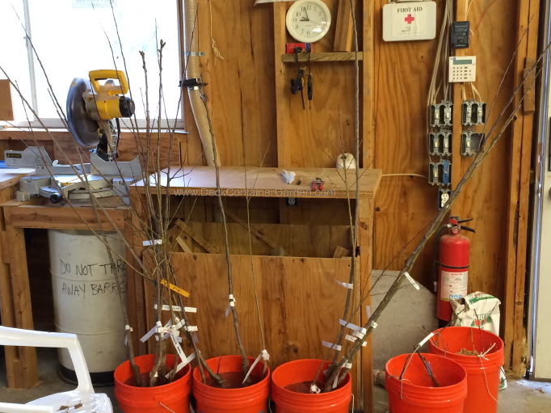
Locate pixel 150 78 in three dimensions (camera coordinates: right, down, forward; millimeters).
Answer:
(-665, -679, 3183)

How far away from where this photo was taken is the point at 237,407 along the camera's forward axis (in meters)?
2.13

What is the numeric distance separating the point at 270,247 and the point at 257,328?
0.50 m

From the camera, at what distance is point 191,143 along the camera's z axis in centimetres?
301

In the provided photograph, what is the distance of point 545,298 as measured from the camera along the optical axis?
9.19ft

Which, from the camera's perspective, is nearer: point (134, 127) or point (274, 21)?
point (134, 127)

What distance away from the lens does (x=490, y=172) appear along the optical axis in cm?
281

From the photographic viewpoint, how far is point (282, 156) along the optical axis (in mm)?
2901

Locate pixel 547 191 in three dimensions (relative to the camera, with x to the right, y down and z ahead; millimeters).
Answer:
(1193, -68, 2706)

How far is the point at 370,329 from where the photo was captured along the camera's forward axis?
217 cm

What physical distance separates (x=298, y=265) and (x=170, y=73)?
1.35 metres

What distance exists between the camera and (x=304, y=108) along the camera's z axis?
287cm

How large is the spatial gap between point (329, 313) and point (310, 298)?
9cm

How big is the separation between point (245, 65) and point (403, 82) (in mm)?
749

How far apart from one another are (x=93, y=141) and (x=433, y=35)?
5.18 ft

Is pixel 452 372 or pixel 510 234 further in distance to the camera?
pixel 510 234

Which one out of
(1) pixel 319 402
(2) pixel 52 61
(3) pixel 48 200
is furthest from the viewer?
(2) pixel 52 61

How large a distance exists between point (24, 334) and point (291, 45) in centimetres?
166

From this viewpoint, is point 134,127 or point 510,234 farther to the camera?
point 510,234

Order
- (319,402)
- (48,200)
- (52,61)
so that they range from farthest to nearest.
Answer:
(52,61) > (48,200) > (319,402)

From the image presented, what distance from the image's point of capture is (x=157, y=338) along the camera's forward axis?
226 cm

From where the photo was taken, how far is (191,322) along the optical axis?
2518mm

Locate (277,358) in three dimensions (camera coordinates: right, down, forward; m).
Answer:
(0.01, 0.62, 2.50)
